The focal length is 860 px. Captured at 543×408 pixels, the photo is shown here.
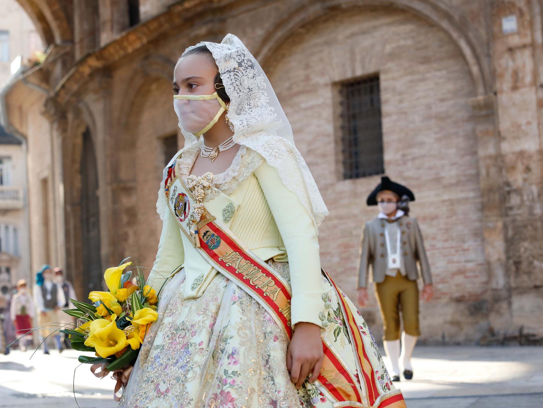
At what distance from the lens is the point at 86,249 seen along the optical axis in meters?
22.3

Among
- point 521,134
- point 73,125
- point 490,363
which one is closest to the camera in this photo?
point 490,363

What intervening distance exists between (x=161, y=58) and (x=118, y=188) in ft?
10.7

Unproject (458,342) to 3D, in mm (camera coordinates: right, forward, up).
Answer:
(2709, 12532, -2005)

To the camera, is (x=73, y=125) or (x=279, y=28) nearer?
(x=279, y=28)

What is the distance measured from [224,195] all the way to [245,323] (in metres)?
0.50

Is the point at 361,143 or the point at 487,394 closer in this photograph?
the point at 487,394

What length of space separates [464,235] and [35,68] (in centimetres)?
1505

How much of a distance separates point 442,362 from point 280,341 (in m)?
7.23

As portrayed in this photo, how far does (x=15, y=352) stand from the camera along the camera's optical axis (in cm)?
1726

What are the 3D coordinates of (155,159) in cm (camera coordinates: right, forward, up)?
(-254, 1876, 98)

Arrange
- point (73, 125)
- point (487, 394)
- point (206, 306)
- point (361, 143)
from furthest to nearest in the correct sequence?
point (73, 125) → point (361, 143) → point (487, 394) → point (206, 306)

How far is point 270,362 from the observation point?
2865 millimetres

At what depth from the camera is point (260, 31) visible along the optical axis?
50.4 feet

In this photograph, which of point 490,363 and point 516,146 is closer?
point 490,363

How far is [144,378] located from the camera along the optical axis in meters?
2.97

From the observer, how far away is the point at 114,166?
19.3 meters

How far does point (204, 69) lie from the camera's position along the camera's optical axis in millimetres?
3231

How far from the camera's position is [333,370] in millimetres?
2908

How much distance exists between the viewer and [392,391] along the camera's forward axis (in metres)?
3.08

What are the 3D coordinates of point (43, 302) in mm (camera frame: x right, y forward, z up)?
(-4217, 15894, -1820)

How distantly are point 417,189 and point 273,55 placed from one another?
3.80 metres

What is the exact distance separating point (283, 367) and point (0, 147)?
49317 mm
